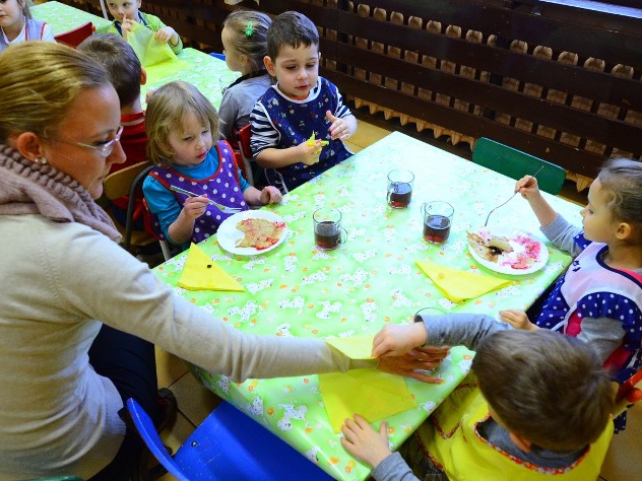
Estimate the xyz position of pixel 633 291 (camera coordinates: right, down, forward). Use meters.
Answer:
(0.80, 0.13, 1.32)

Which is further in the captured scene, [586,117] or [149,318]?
[586,117]

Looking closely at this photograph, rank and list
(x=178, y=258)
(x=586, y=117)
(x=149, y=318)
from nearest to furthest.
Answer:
(x=149, y=318), (x=178, y=258), (x=586, y=117)

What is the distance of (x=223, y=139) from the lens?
224 centimetres

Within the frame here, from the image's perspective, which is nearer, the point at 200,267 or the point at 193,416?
the point at 200,267

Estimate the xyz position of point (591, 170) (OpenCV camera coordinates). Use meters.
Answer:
(1.63, -0.42, 3.11)

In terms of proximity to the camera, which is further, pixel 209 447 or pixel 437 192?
pixel 437 192

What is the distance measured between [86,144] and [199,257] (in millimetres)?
569

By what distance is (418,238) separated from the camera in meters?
1.67

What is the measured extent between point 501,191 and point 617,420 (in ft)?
2.77

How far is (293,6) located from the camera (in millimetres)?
3879

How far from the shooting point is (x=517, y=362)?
100 cm

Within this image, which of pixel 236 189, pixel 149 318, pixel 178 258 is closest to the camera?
pixel 149 318

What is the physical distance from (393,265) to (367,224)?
0.73ft

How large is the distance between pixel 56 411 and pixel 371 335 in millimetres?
788

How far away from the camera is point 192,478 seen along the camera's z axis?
4.36 ft

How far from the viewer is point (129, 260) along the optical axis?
1059mm

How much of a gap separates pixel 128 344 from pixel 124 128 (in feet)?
3.27

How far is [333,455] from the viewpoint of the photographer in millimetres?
1109

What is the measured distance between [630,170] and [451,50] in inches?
85.1

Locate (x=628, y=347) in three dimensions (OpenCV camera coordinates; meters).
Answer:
(0.80, 0.28, 1.35)

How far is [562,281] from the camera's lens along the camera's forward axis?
1547mm

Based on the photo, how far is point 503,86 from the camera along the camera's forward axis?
128 inches
